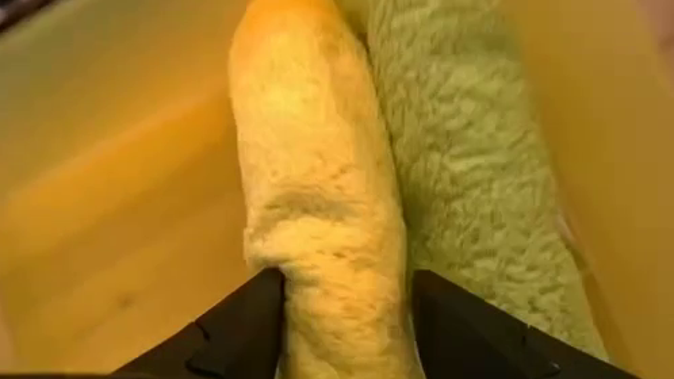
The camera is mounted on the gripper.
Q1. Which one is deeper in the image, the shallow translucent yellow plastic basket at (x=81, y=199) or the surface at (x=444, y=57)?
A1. The shallow translucent yellow plastic basket at (x=81, y=199).

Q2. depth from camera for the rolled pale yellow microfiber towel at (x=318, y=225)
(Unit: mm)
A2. 102 mm.

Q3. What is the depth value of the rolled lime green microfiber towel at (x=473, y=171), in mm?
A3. 108 mm.

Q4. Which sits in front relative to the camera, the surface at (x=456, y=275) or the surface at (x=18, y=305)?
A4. The surface at (x=456, y=275).

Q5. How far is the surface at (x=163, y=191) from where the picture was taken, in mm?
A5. 173 mm.

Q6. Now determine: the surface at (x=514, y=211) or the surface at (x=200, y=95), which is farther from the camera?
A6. The surface at (x=200, y=95).

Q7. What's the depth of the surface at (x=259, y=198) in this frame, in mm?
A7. 106 mm.

